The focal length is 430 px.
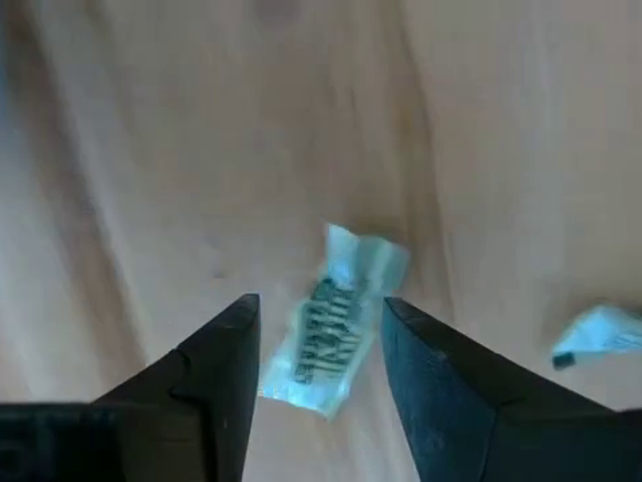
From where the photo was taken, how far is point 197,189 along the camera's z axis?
0.125 meters

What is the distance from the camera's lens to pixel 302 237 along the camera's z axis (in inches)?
5.09

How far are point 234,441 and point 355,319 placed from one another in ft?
0.188

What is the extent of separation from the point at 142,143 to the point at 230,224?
0.034m

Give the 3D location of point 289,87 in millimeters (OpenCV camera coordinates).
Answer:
(-9, -42, 120)

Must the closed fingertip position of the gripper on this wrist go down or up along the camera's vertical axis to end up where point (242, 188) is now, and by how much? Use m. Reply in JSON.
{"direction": "up", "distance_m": 0.036}

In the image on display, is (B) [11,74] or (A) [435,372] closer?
(A) [435,372]

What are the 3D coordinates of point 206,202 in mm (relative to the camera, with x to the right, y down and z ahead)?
(-34, -11, 126)

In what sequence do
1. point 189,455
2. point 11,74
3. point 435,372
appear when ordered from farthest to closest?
1. point 11,74
2. point 435,372
3. point 189,455

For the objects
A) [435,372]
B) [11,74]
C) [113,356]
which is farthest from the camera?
[113,356]

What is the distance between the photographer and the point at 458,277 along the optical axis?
134 millimetres

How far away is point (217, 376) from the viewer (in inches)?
2.69

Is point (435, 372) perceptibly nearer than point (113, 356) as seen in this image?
Yes

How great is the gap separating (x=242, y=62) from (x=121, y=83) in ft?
0.115

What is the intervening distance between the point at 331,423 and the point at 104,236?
9.4 centimetres

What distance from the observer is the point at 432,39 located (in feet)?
0.391

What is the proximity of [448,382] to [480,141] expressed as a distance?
7.5 cm

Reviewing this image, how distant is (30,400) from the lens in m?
0.138

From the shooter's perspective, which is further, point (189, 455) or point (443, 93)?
point (443, 93)

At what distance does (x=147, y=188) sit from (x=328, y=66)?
2.45 inches

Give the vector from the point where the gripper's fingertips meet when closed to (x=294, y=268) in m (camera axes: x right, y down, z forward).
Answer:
(-0.010, -0.012, 0.022)

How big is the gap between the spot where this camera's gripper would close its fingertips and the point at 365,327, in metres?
0.025

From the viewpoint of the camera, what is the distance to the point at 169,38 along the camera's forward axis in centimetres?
11.6

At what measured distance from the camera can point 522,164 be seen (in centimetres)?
12.8

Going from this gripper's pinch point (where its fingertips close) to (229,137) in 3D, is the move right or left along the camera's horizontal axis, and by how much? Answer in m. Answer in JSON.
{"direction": "left", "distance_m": 0.028}

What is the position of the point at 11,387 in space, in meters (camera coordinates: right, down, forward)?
(-0.104, 0.049, 0.137)

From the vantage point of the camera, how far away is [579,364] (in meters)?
0.141
